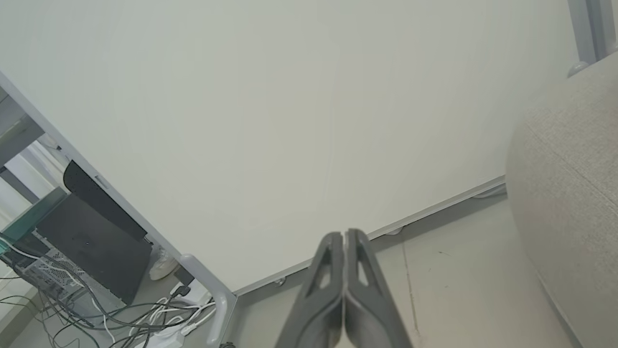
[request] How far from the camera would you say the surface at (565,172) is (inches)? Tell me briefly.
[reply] Close to 11.4in.
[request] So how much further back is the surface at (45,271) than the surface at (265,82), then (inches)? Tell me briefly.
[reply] About 23.5in further away.
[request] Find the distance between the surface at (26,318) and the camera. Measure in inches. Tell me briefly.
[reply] Close to 77.4in.
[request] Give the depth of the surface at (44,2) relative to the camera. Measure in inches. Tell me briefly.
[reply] 23.7in or so.
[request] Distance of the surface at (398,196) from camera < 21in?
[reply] No
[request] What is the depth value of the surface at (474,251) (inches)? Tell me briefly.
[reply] I'd estimate 26.2in.
